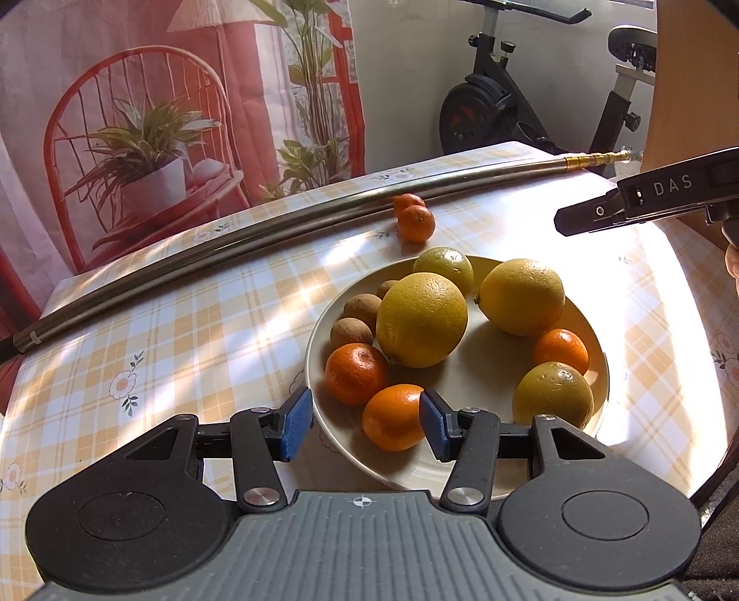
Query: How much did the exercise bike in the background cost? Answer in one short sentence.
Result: The photo can't tell us what the bike cost.
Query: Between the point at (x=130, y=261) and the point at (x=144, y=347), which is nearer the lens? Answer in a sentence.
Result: The nearer to the camera, of the point at (x=144, y=347) and the point at (x=130, y=261), is the point at (x=144, y=347).
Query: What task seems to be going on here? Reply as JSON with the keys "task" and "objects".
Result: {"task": "picking up or sorting fruit with a gripper", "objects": ["citrus fruits", "round dish"]}
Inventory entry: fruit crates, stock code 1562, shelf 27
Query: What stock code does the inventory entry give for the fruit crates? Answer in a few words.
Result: Stock code 1562
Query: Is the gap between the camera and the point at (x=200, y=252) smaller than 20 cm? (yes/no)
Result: no
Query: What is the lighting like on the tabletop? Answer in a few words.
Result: Bright, patchy sunlight with shadows
